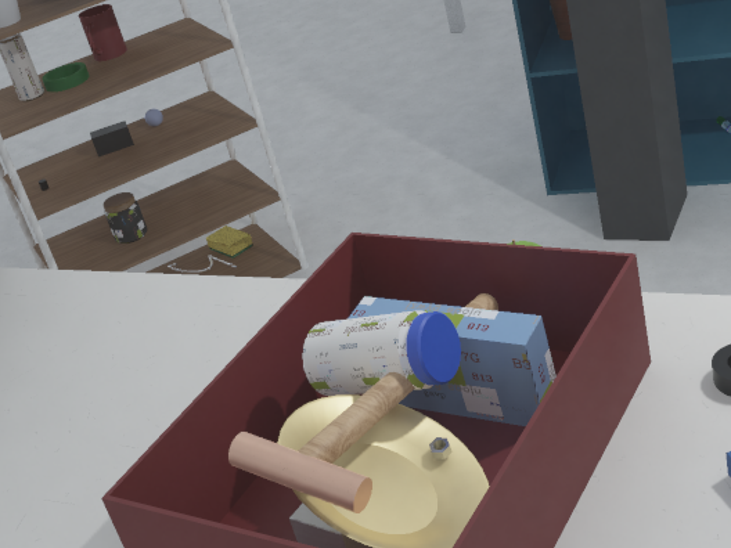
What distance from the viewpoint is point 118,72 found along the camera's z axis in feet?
7.986

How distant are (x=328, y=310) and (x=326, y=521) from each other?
1.107ft

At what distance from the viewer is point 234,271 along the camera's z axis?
8.990ft

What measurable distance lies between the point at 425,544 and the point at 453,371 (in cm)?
16.7

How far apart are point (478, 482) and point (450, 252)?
0.869ft

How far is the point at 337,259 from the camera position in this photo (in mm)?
1172

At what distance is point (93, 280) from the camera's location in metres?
1.508

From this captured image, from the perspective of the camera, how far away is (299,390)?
1136 mm

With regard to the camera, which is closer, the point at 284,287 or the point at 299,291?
the point at 299,291

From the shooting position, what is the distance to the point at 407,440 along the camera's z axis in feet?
3.252

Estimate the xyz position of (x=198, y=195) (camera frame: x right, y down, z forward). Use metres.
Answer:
(-0.384, -0.180, 2.705)

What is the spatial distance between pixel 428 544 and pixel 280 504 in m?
0.203

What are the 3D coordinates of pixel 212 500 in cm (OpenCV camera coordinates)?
(-13.4, 19.9, 103.6)

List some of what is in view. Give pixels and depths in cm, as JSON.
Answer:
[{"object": "plate", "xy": [402, 476], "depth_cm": 96.0}, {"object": "hammer", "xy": [327, 446], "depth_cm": 88.6}, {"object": "jar", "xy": [381, 352], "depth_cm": 98.6}]

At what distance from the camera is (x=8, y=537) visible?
110.4 cm

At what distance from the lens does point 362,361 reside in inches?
39.36
